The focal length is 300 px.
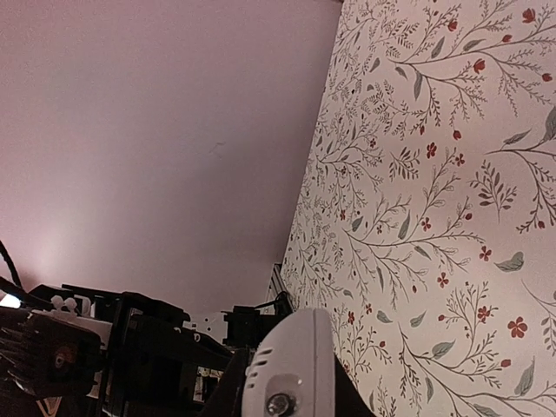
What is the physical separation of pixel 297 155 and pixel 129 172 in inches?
16.37

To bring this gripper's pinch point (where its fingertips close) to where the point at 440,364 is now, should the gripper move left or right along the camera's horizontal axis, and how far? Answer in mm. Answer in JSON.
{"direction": "right", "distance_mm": 148}

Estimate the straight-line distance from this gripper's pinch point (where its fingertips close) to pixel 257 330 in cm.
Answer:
50.4

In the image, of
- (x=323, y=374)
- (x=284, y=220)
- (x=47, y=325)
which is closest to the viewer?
(x=323, y=374)

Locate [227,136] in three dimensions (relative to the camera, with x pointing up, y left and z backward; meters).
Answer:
(0.165, 0.123, -0.676)

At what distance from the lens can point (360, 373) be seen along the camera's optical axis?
13.40 inches

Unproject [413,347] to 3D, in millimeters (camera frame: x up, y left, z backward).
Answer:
(-146, -138, -263)

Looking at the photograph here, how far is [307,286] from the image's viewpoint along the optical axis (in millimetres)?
567

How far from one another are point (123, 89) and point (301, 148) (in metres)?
0.46

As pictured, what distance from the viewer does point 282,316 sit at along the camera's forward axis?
60.2 cm

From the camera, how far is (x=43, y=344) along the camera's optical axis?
8.5 cm

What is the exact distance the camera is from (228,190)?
718 millimetres

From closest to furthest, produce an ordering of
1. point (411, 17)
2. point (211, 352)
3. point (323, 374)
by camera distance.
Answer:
point (323, 374)
point (211, 352)
point (411, 17)

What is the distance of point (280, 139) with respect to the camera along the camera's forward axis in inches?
27.65

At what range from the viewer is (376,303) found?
0.34m

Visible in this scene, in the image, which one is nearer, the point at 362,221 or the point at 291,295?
the point at 362,221

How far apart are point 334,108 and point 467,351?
0.48 metres

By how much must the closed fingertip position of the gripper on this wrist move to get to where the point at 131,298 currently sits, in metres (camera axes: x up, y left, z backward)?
(-0.006, 0.097, -0.077)

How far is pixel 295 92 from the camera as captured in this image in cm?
67.2

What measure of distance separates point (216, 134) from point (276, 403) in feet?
2.19

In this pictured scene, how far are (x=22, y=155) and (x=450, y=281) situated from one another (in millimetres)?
913

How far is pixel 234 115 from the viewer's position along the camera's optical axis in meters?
0.66

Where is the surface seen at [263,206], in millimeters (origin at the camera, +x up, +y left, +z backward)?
(3, 40, -749)

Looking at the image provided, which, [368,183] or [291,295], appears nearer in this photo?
[368,183]

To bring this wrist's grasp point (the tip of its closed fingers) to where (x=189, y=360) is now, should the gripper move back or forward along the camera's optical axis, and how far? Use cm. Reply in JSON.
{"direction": "forward", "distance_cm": 5.1}

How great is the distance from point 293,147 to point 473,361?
60.7 cm

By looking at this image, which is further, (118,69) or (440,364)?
(118,69)
